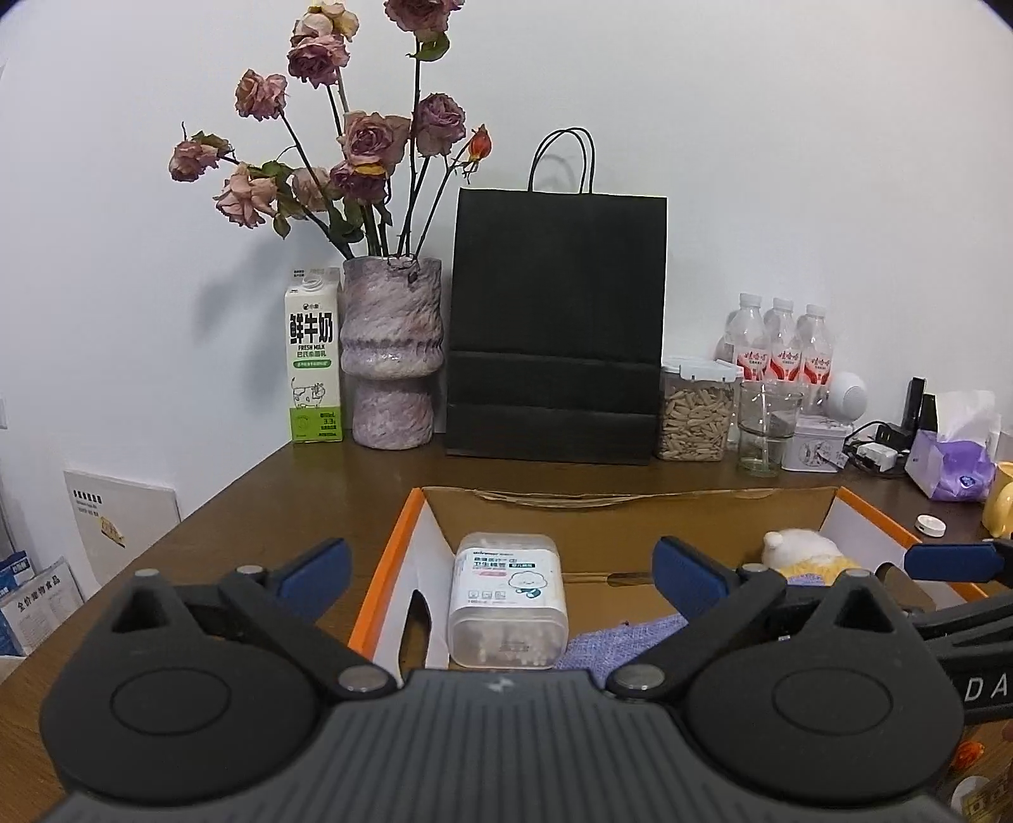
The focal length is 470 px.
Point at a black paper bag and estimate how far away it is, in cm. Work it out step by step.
Location: (556, 323)
Edge pixels: (452, 289), (663, 300)
Size in pixels = √((663 − 452)² + (300 − 289)²) = 211 px
Real size ≈ 24.8 cm
Distance = focal length × real size / size in pixels = 470 × 24.8 / 211 = 55.2 cm
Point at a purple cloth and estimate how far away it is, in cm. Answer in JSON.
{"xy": [623, 637], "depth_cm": 23.1}
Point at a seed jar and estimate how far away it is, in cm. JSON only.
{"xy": [692, 412], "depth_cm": 55.6}
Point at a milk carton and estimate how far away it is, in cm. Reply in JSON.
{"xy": [313, 364], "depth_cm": 57.8}
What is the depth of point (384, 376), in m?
0.55
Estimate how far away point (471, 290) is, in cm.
53.7
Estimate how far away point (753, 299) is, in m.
0.58
